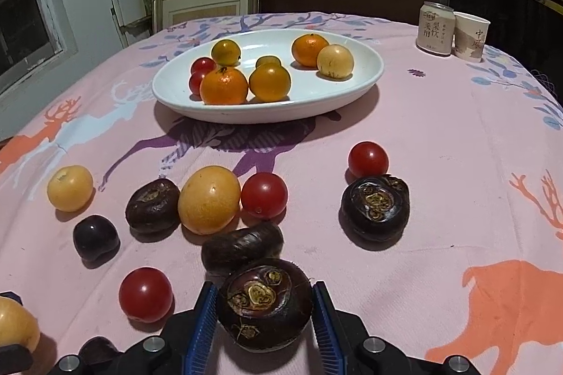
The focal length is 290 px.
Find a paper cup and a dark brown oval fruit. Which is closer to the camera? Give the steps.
Paper cup: at (470, 33), depth ≈ 32.9 cm
Dark brown oval fruit: at (264, 304), depth ≈ 10.8 cm
Compare the depths: 10.8 < 32.9
Answer: dark brown oval fruit
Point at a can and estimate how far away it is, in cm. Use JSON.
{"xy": [435, 18], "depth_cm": 33.4}
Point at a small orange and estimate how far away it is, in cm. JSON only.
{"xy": [306, 46], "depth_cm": 30.0}
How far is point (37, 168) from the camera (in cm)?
26.5
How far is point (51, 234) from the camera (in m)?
0.20
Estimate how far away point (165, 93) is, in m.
0.28
